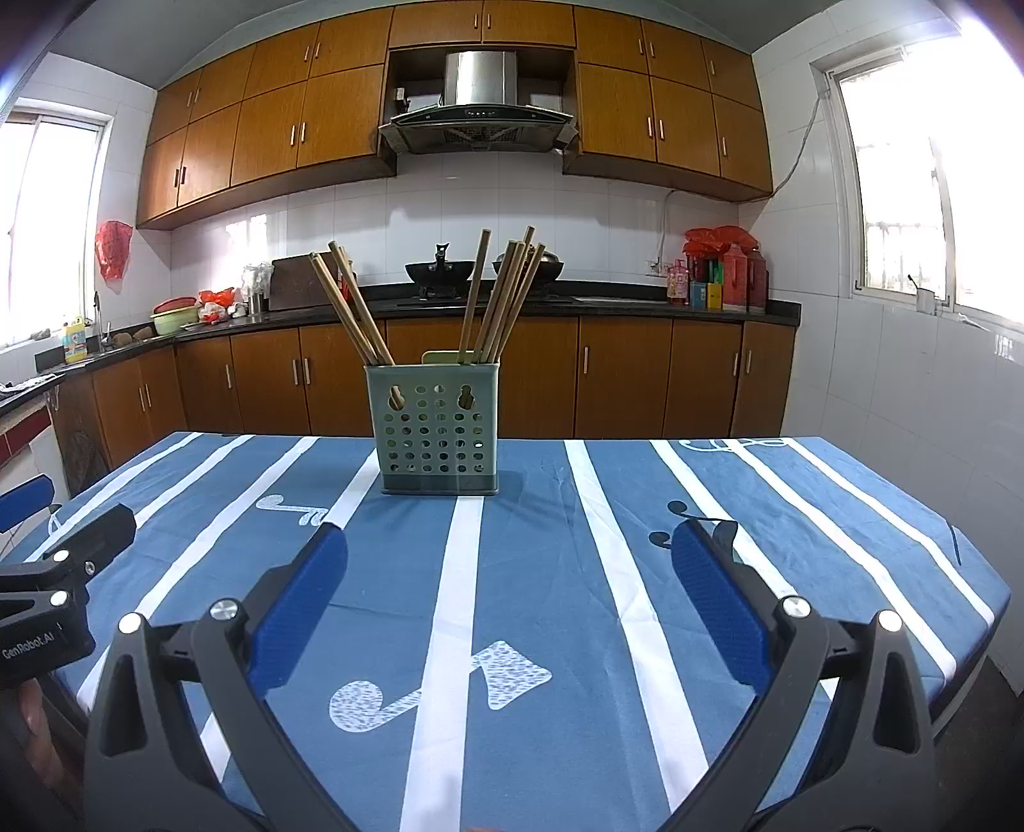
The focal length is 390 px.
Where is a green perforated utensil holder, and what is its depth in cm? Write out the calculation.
Position in the image: (435, 446)
Endpoints: (432, 351), (432, 494)
Size in the image = 494 - 351 = 143 px
Physical size ~ 15.8 cm
Distance from the camera = focal length * physical size / size in the image = 390 * 15.8 / 143 = 43.1 cm
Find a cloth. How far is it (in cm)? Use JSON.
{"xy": [510, 662], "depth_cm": 21.6}
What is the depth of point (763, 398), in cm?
168.9
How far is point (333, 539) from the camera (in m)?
0.106
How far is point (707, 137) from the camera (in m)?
1.445
